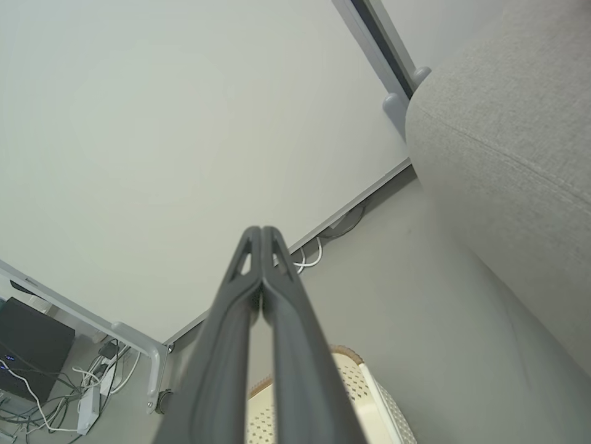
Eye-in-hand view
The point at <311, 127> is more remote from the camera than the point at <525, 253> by 40.3 cm.
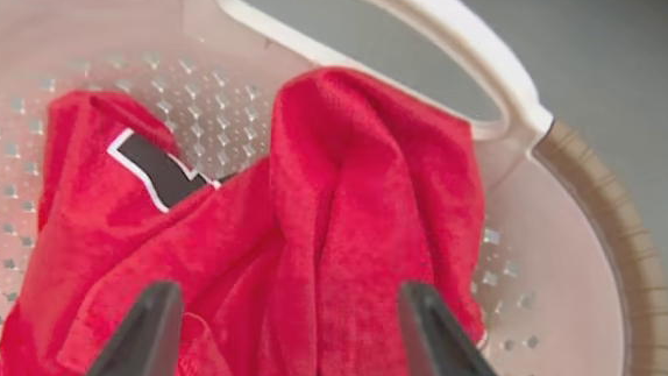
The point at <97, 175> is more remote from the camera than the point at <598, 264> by 6.1 cm.
